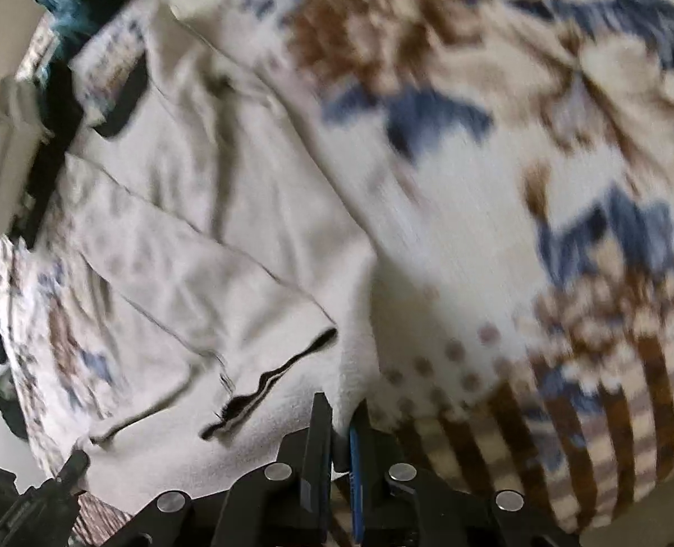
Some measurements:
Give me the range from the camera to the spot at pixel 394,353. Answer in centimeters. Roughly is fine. 21 centimeters
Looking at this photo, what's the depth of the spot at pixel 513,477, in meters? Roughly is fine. 0.18 meters
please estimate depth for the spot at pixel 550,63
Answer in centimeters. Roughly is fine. 15 centimeters
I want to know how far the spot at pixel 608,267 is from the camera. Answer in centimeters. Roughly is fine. 15 centimeters
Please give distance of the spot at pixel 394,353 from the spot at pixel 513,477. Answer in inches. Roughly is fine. 5 inches
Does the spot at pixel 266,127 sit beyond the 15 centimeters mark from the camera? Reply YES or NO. YES
